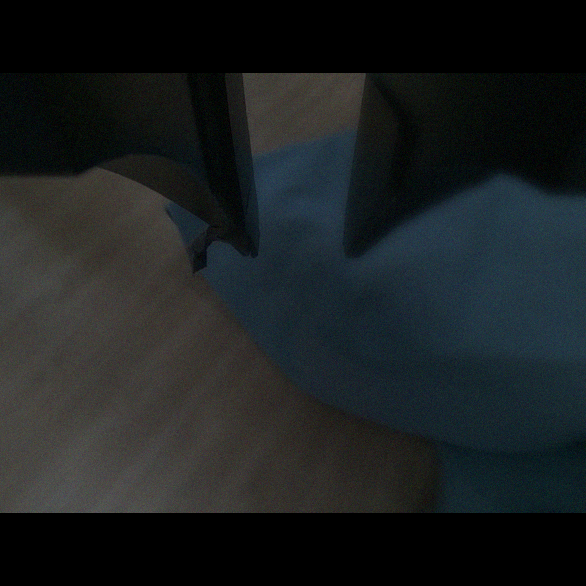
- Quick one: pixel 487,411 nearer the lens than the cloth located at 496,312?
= yes
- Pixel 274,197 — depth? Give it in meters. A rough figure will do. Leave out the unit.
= 0.19
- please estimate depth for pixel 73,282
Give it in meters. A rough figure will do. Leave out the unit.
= 0.17
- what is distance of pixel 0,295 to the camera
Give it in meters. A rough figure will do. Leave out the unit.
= 0.16
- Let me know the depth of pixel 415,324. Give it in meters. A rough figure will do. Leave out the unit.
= 0.16
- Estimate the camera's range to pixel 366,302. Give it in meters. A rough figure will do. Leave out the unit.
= 0.16
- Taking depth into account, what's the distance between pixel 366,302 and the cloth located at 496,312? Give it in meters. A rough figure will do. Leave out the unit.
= 0.05
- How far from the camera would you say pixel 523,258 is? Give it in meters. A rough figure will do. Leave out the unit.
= 0.18
